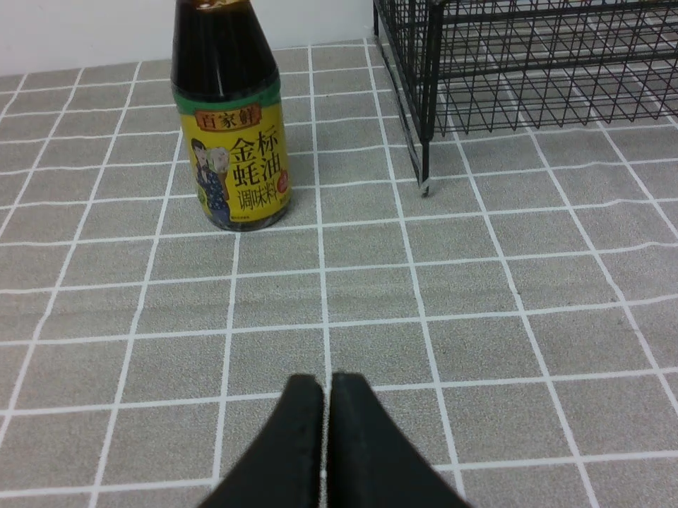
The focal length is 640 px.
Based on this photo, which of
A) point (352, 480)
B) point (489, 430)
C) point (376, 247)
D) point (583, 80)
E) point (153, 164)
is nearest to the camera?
point (352, 480)

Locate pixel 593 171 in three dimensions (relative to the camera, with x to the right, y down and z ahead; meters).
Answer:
(0.165, -0.053, 0.424)

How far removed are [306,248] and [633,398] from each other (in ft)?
0.608

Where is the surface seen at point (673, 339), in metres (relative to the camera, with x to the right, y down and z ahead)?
(0.163, 0.042, 0.320)

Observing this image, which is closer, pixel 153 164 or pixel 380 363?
pixel 380 363

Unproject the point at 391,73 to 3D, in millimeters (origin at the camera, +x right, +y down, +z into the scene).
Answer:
(42, -147, 521)

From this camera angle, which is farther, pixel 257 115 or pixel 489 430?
pixel 257 115

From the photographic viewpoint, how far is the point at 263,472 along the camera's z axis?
0.081 meters

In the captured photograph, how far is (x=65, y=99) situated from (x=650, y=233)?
446 millimetres

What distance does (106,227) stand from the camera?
39.5 centimetres

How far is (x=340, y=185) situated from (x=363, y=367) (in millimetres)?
151

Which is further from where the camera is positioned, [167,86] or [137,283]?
[167,86]

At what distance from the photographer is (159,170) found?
0.441 m

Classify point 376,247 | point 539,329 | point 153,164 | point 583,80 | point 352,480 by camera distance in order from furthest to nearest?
point 583,80 > point 153,164 > point 376,247 > point 539,329 > point 352,480

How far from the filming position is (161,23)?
0.551 meters

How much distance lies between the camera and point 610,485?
26.3 centimetres

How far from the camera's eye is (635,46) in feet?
1.728

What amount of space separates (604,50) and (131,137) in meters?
0.389

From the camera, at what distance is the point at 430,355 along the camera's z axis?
314 mm

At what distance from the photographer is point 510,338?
0.321 metres

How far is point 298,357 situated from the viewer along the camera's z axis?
1.029 feet

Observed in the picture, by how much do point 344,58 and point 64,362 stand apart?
358 mm

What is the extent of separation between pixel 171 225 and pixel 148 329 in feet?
0.283
